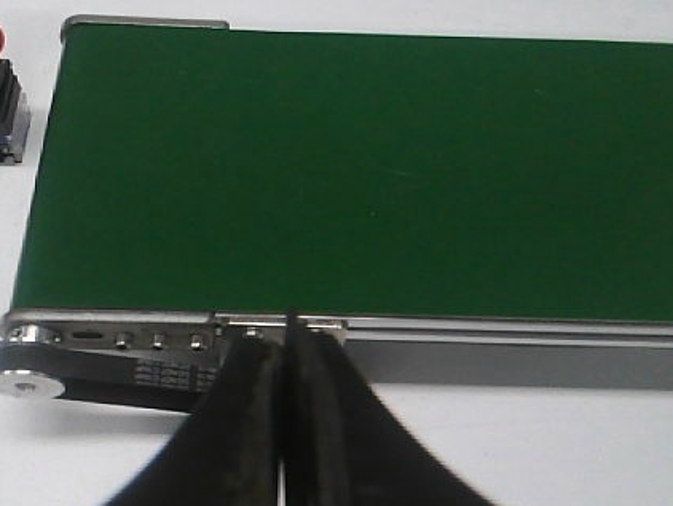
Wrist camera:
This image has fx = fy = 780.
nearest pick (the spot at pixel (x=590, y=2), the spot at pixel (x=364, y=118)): the spot at pixel (x=364, y=118)
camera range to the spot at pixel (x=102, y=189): 323 millimetres
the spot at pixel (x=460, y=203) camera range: 338 millimetres
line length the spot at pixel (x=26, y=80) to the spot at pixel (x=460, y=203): 258 millimetres
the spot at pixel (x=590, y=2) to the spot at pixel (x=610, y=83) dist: 155 millimetres
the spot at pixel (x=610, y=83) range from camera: 381 millimetres
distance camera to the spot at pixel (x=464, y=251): 326 millimetres
